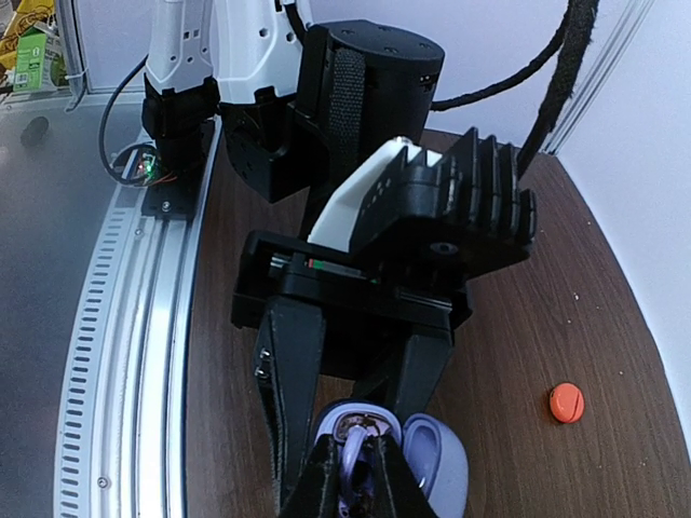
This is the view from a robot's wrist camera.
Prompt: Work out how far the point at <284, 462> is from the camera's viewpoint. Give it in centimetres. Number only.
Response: 10.8

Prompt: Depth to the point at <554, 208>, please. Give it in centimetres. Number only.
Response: 60.4

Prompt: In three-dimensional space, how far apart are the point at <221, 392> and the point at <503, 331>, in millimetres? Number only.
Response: 328

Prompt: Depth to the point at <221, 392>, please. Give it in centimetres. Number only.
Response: 31.1

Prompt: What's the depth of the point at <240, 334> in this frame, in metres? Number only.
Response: 0.349

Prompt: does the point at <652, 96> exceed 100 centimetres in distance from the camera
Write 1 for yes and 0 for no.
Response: 0

